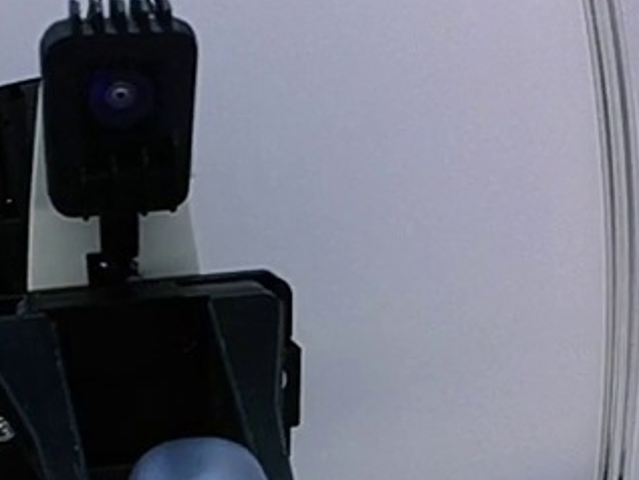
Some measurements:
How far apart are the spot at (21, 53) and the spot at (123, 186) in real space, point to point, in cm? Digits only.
46.4
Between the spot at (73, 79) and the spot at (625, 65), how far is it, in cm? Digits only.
66.5
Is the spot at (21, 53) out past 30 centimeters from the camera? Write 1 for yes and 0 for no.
1
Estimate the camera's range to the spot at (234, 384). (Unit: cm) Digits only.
15.2
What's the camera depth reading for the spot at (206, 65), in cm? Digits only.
58.9
